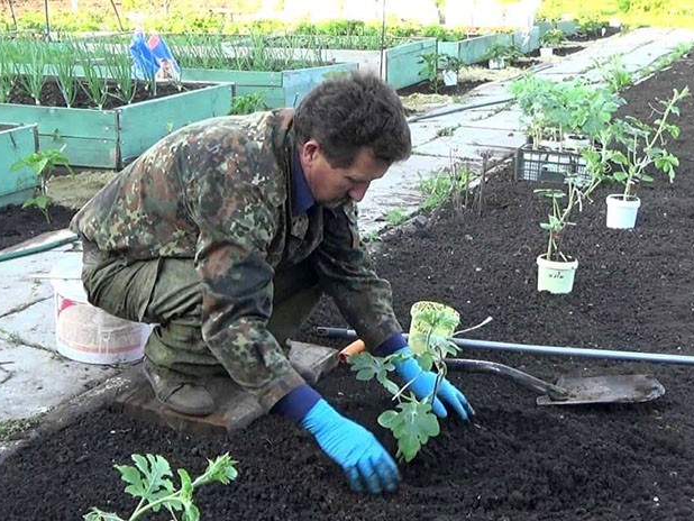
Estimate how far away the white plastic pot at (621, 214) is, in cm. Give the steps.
Edge pixels: (622, 194), (622, 229)
Real span ≈ 17.7 cm
Span in pixels = 229 - 194 = 35 px
Focal length ≈ 900 px
Depth = focal length · real span / span in pixels = 900 · 17.7 / 35 = 455.1 cm
